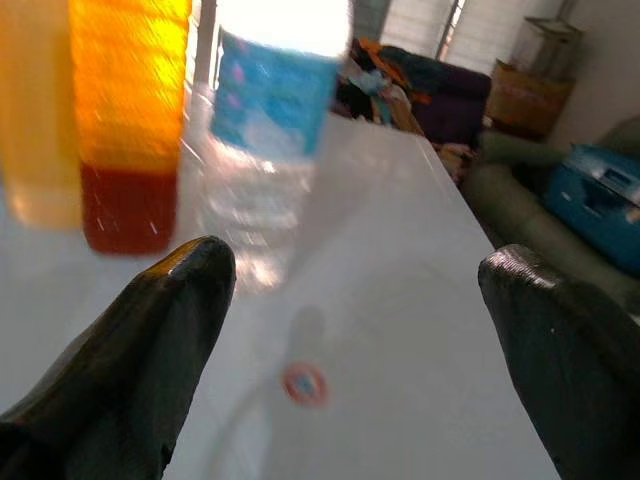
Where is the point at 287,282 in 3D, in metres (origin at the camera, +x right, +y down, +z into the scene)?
(-0.022, 0.032, 0.273)

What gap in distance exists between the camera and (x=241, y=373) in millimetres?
202

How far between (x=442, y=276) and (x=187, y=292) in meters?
0.29

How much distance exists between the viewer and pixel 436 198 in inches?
20.03

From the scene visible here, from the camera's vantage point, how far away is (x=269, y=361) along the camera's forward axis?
8.36 inches

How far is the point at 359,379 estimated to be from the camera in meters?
0.22

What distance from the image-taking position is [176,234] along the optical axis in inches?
11.63

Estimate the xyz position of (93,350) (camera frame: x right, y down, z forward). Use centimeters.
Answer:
(-3.4, 1.7, 6.0)

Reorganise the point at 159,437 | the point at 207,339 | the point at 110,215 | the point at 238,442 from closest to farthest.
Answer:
the point at 159,437
the point at 207,339
the point at 238,442
the point at 110,215

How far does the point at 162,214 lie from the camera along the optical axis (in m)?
0.24

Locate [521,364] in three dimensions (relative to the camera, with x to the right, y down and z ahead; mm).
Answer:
(42, 27, 83)

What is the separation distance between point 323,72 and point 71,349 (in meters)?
0.18

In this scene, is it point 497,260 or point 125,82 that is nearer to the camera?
point 497,260

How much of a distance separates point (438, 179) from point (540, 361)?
1.749 ft

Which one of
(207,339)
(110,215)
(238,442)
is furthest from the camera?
(110,215)

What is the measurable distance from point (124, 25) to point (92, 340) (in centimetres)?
17.8

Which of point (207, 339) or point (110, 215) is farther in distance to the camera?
point (110, 215)

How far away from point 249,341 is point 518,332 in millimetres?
163

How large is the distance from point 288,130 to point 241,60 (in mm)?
40

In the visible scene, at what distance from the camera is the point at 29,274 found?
0.751 feet

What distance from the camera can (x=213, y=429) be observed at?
0.570 feet

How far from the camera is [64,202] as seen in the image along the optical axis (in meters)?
0.25

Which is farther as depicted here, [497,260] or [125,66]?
[125,66]
